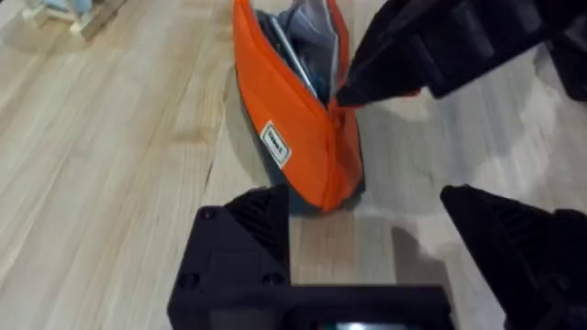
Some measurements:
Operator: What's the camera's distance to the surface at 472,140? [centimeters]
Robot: 34.5 cm or so.
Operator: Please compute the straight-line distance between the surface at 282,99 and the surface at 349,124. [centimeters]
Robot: Straight line: 5.5 cm.
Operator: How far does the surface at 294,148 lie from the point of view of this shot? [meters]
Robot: Depth: 0.258 m.
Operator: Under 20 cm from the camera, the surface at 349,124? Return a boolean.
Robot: false
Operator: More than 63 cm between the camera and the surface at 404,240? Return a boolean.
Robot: false
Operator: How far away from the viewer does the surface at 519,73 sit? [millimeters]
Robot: About 396 mm.
